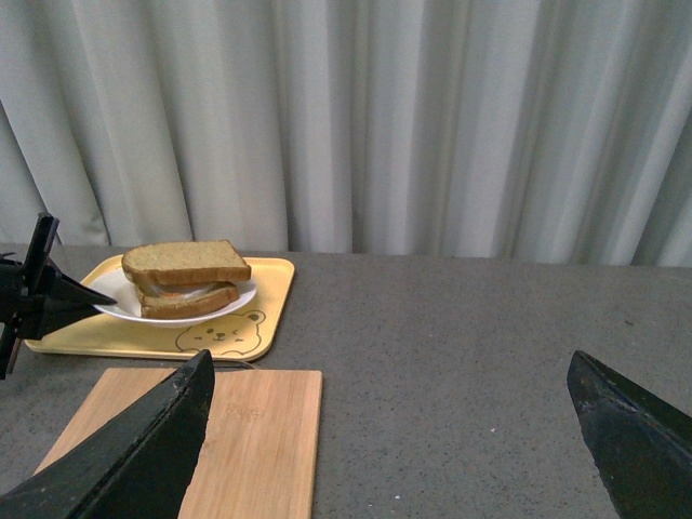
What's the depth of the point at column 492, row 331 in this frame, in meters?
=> About 0.547 meters from the camera.
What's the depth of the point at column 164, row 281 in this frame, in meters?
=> About 0.504 meters from the camera.
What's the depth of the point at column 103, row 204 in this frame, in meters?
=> About 0.723 meters from the camera.
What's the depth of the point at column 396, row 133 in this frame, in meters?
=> About 0.647 meters from the camera.
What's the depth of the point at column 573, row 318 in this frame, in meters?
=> About 0.571 meters from the camera.
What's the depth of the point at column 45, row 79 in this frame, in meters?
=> About 0.606 meters from the camera.
